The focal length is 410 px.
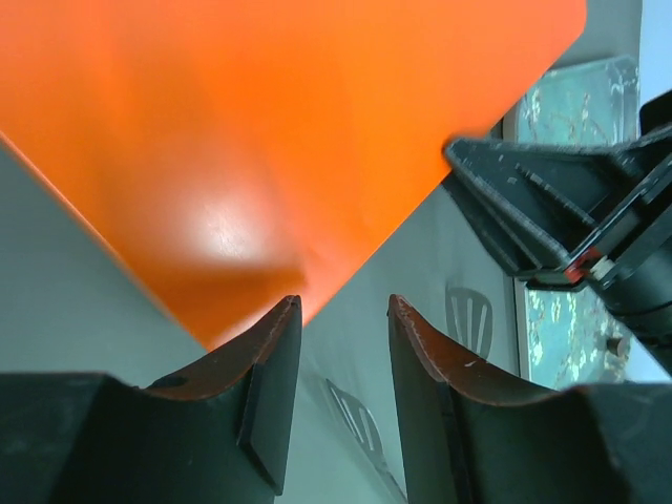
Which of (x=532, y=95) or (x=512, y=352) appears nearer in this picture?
(x=532, y=95)

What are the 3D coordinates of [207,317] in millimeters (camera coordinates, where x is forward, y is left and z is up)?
(141, 46, -22)

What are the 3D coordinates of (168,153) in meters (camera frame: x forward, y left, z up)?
(0.126, 0.053, 0.030)

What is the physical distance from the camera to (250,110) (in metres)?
0.139

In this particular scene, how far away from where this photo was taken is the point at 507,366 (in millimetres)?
419

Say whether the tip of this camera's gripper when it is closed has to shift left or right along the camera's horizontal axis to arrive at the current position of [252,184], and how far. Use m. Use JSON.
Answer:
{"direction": "left", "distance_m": 0.032}

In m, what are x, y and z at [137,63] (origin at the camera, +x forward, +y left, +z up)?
(0.117, 0.059, 0.054)

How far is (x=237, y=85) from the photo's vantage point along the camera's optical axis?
0.444 ft

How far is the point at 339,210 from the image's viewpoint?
0.168 metres

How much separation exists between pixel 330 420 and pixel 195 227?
0.190 metres

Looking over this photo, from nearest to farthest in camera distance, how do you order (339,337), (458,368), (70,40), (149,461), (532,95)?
(149,461)
(458,368)
(70,40)
(339,337)
(532,95)

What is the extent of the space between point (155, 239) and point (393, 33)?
12.9 centimetres

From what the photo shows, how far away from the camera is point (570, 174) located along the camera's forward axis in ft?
0.667

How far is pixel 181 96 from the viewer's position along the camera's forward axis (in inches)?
4.93

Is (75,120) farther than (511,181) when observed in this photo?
No

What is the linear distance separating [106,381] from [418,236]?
0.933ft

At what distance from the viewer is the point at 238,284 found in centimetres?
14.5

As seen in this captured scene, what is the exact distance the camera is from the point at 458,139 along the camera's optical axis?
0.664 feet

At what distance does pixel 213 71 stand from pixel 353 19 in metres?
0.064

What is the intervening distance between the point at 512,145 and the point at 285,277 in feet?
0.438

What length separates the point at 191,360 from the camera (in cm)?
20.9

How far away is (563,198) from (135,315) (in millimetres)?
211

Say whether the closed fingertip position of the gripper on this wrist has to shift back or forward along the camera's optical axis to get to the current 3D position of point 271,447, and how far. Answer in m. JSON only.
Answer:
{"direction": "back", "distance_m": 0.059}

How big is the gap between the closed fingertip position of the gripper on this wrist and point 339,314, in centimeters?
12.1

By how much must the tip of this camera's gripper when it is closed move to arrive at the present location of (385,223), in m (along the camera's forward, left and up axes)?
(0.036, -0.019, 0.032)

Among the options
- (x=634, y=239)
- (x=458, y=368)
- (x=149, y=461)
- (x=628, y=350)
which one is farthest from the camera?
(x=628, y=350)

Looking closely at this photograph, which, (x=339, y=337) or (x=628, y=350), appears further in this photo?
(x=628, y=350)
